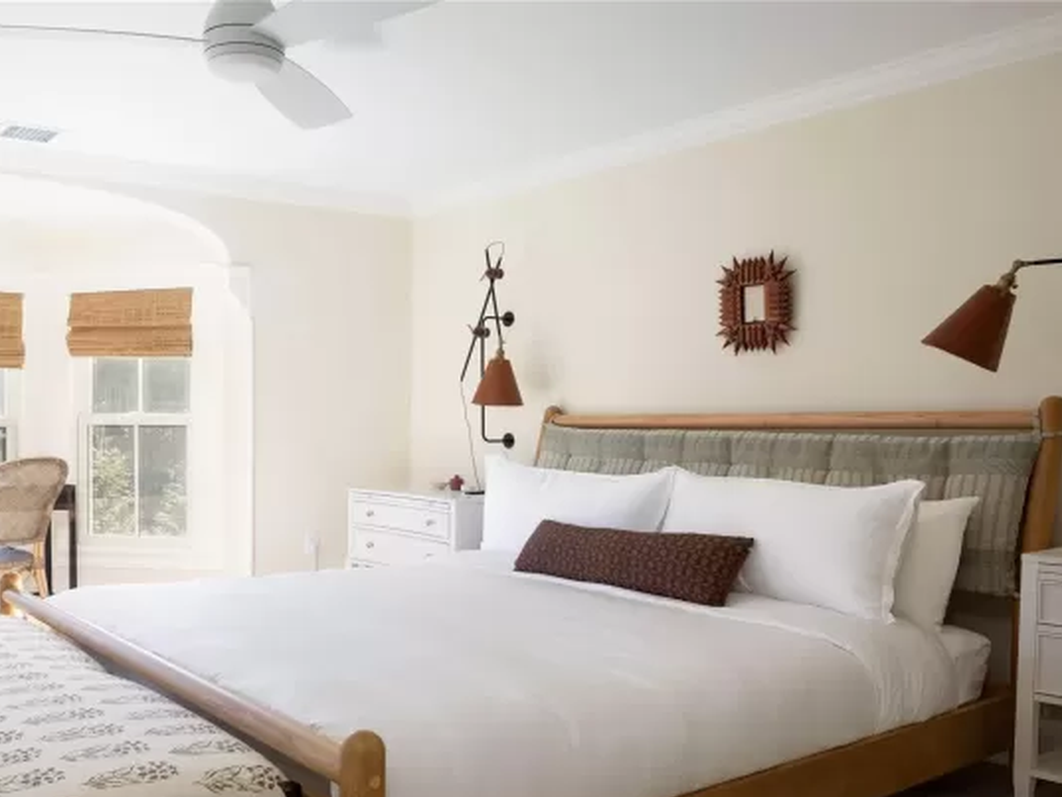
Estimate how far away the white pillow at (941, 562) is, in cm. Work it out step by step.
Edges: (951, 498), (912, 623)
True span ≈ 35.9 cm
Apparent span = √((951 − 912)² + (623 − 498)²) = 131 px
Focal length ≈ 1080 px
Distance = focal length × true span ÷ apparent span = 1080 × 35.9 ÷ 131 = 296.0 cm
